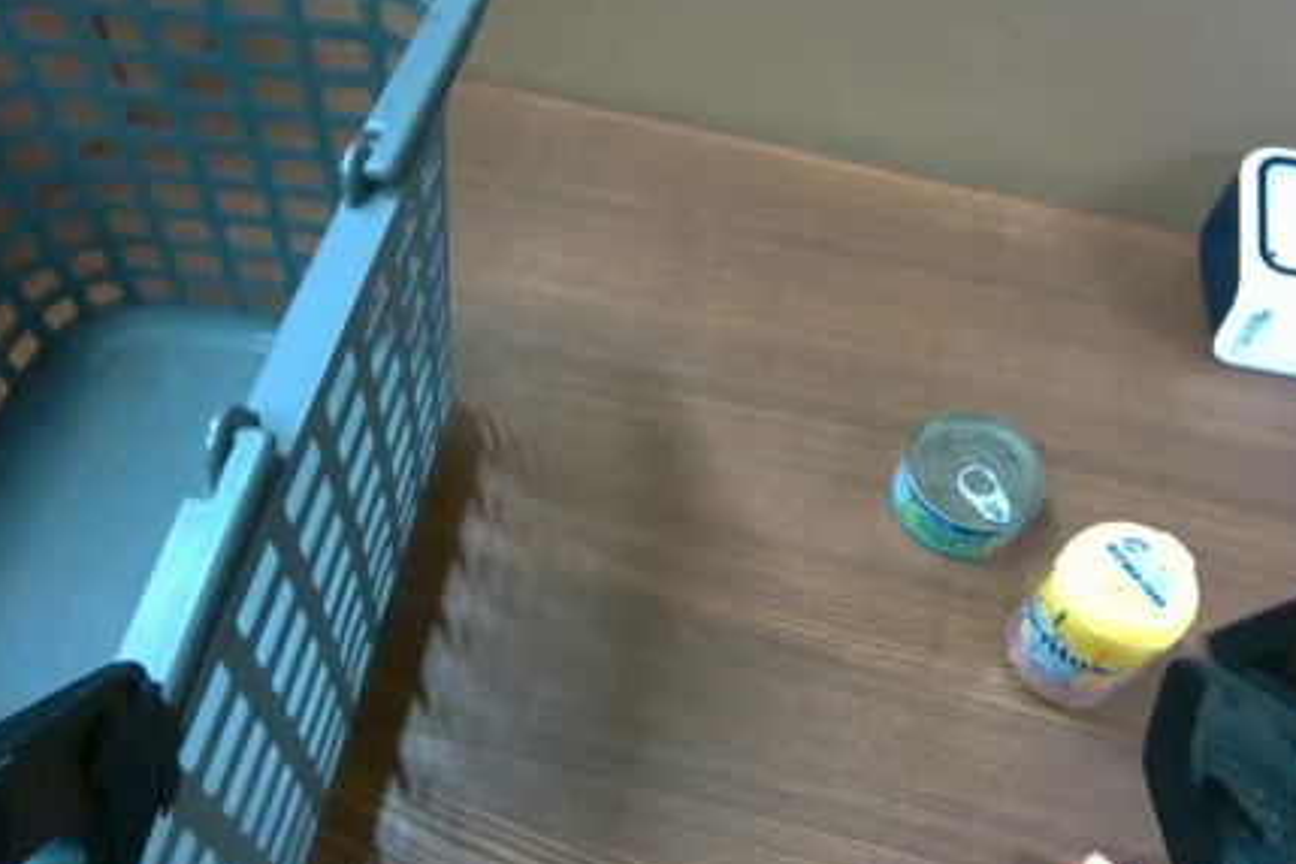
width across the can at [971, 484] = 7.0 cm
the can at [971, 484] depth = 51.7 cm
